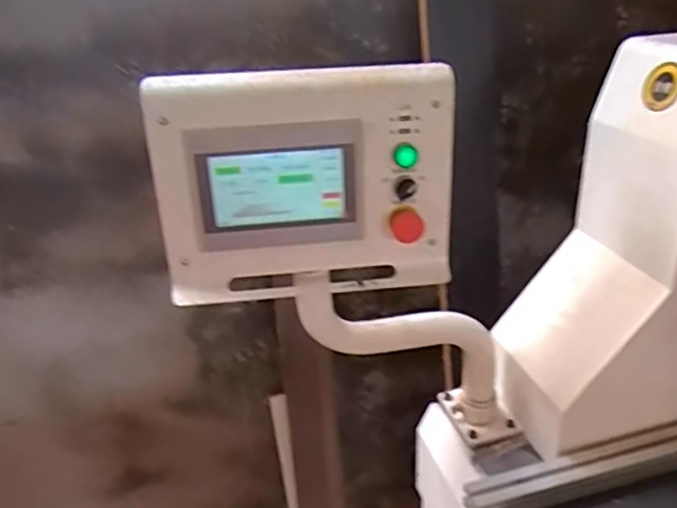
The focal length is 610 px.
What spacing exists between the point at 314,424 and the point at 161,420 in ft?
1.209

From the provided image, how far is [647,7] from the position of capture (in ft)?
4.254

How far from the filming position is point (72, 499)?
4.968 ft

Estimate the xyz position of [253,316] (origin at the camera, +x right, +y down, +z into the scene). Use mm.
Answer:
(-191, 141, 1364)

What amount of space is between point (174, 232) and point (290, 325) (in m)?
0.627

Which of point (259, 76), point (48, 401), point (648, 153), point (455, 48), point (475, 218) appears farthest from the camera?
point (48, 401)

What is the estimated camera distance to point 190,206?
0.726 meters

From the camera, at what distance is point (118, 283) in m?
1.269

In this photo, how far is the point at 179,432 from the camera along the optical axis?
1.486m

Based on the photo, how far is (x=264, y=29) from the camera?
1.071 metres

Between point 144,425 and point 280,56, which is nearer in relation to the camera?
point 280,56

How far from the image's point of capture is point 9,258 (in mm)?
1136

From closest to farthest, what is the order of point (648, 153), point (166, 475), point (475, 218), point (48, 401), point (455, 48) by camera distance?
point (648, 153) < point (455, 48) < point (475, 218) < point (48, 401) < point (166, 475)

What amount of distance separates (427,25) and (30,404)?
1.164 meters

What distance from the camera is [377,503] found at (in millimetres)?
1776

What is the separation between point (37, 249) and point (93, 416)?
18.56 inches

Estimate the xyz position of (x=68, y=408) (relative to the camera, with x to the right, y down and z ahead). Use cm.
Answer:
(-61.9, 35.5, 139.9)

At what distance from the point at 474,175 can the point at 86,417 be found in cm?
103.1

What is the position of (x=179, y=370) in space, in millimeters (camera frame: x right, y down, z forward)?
(-371, 272, 1421)

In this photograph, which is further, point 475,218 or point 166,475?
point 166,475

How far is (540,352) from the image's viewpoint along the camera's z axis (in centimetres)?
89.3

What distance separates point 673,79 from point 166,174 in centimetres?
62.6

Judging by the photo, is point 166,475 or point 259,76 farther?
point 166,475
